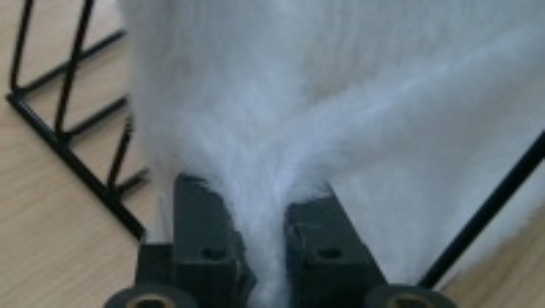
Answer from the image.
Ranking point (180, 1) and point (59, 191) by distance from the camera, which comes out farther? Point (59, 191).
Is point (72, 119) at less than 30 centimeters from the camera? Yes.
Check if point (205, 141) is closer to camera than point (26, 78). Yes.
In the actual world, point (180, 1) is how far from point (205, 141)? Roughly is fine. Approximately 2 centimeters.
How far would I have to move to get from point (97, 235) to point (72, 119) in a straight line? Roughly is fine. Approximately 5 centimeters.
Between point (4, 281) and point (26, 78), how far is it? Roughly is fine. Approximately 9 centimeters.
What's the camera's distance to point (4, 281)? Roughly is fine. Approximately 18 centimeters.
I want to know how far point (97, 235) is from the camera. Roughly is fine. Approximately 19 centimeters.
